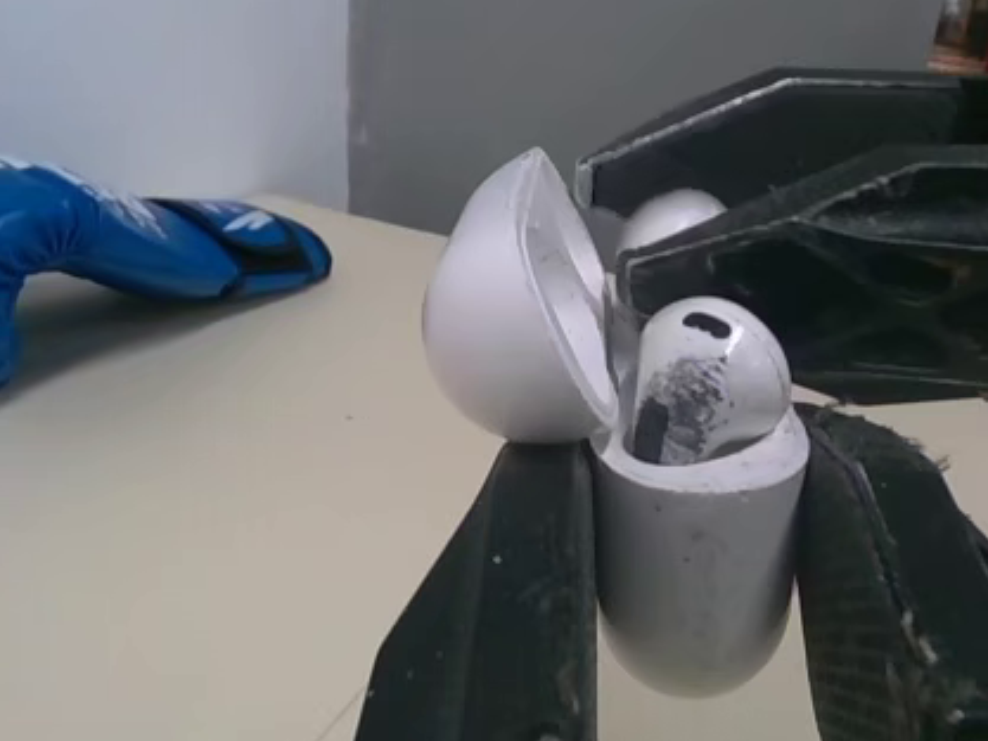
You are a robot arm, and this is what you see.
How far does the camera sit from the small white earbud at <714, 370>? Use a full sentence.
From where the picture was taken, the small white earbud at <714, 370> is about 8.0cm away.
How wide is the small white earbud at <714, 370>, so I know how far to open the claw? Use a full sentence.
Measured across, the small white earbud at <714, 370> comes to 1.3cm.
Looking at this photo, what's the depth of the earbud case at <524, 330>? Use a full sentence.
The earbud case at <524, 330> sits 7.7cm from the camera.
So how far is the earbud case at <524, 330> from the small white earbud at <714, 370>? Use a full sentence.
The segment joining the earbud case at <524, 330> and the small white earbud at <714, 370> has a length of 1.6cm.
